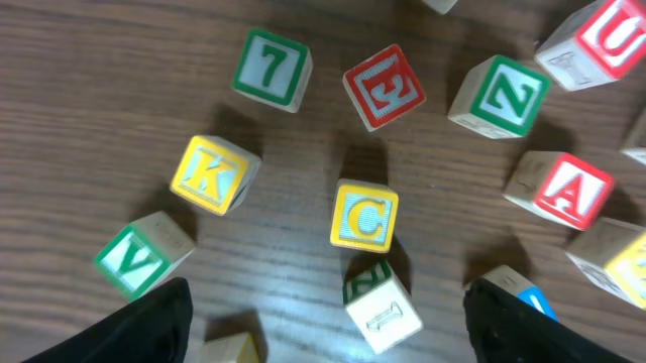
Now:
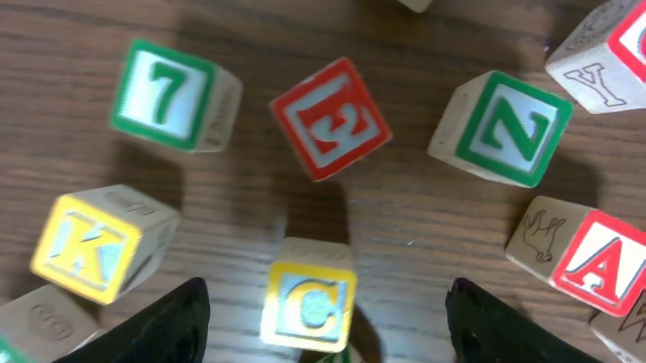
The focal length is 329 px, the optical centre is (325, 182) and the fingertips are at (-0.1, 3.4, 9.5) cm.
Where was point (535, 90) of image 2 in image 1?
[526, 69]
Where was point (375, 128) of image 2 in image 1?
[415, 92]
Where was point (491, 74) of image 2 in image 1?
[495, 57]
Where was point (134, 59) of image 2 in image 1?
[251, 42]
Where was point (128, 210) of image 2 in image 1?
[237, 149]
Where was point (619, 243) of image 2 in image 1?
[581, 177]
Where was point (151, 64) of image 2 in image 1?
[262, 45]
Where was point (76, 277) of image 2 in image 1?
[200, 195]
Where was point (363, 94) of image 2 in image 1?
[408, 68]
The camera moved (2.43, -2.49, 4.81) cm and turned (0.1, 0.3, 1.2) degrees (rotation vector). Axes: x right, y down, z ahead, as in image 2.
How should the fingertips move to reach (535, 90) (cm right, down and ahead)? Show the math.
In image 1: (526, 69)
Lens distortion: small
With the camera's turn undone = (526, 69) rotated by (-0.1, -0.3, -1.2) degrees = (521, 66)
Parallax in y = 66 − 90 = -24 px
Pixels from centre = 66 − 182 = -116 px
Depth = (focal length × move down − pixels from centre × move ahead) ÷ parallax = (329 × (-2.49) − (-116) × 4.81) ÷ (-24) = (-819.21 − (-557.96)) ÷ (-24) = -261.25 ÷ (-24) = 10.9 cm
Right of the camera = (x − centre x) × depth ÷ focal length = (535 − 325) × 10.9 ÷ 329 = 7.0 cm
Down from the camera = (y − centre y) × depth ÷ focal length = (90 − 182) × 10.9 ÷ 329 = -3.0 cm
Offset = (right, down, depth) − fingertips = (7.0, -3.0, 10.9) − (-0.1, 3.4, 9.5) = (7.1, -6.4, 1.4) cm
Would the fingertips close on that exact spot? no
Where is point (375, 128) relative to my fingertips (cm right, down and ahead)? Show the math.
In image 1: (415, 92)
Lens distortion: small
With the camera's turn undone = (415, 92) rotated by (-0.1, -0.3, -1.2) degrees = (411, 91)
Parallax in y = 91 − 128 = -37 px
Pixels from centre = 91 − 182 = -91 px
Depth = (focal length × move down − pixels from centre × move ahead) ÷ parallax = (329 × (-2.49) − (-91) × 4.81) ÷ (-37) = (-819.21 − (-437.71)) ÷ (-37) = -381.5 ÷ (-37) = 10.3 cm
Right of the camera = (x − centre x) × depth ÷ focal length = (375 − 325) × 10.3 ÷ 329 = 1.6 cm
Down from the camera = (y − centre y) × depth ÷ focal length = (128 − 182) × 10.3 ÷ 329 = -1.7 cm
Offset = (right, down, depth) − fingertips = (1.6, -1.7, 10.3) − (-0.1, 3.4, 9.5) = (1.7, -5.1, 0.8) cm
Would the fingertips close on that exact spot? no
